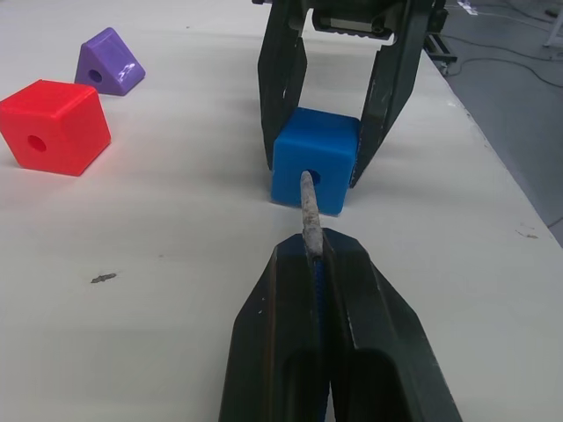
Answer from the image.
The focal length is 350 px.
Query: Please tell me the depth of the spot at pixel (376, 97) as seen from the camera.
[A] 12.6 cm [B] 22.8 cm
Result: [A]
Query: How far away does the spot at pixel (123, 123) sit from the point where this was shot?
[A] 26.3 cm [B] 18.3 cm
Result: [B]
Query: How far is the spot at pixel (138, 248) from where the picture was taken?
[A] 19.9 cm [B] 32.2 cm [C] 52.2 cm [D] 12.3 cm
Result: [D]
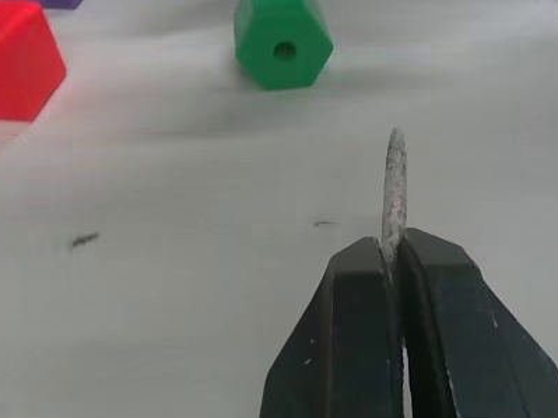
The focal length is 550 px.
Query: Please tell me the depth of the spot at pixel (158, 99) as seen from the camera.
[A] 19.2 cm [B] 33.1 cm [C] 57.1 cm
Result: [A]
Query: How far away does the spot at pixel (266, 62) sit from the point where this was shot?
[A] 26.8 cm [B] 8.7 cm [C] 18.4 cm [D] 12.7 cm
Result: [C]
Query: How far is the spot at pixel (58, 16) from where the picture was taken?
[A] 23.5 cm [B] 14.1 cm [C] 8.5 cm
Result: [A]
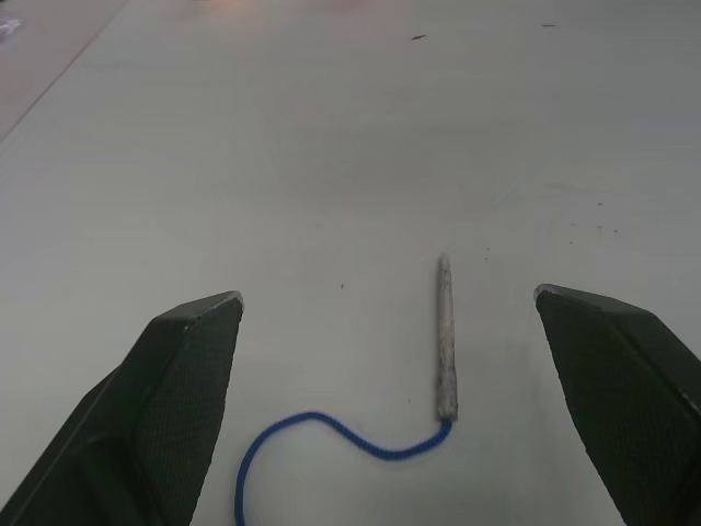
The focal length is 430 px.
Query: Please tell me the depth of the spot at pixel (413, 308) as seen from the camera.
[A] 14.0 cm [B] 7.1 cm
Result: [A]
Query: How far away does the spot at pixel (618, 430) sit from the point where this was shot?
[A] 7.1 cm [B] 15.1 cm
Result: [A]
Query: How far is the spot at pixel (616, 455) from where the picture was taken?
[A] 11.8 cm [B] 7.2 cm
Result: [B]
